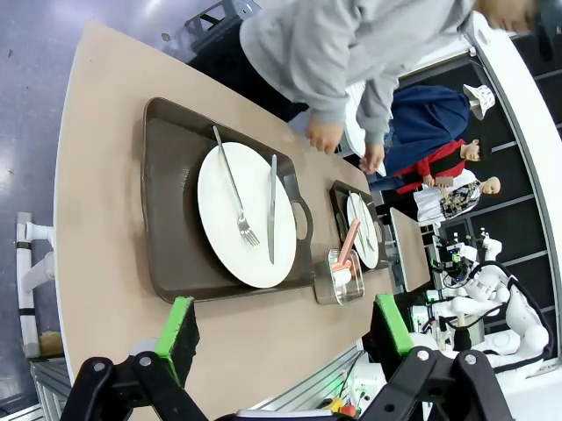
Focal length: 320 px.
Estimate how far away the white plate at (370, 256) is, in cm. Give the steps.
Physical span: about 25.7 cm
Opposite edges: (352, 193), (372, 267)
Apparent span = sqrt((372 - 352)^2 + (267 - 193)^2) = 77 px
Distance from the camera = focal length * physical span / apparent span = 320 * 25.7 / 77 = 106.8 cm
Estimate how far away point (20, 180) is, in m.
0.90
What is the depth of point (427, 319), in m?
2.05
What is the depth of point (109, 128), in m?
0.36
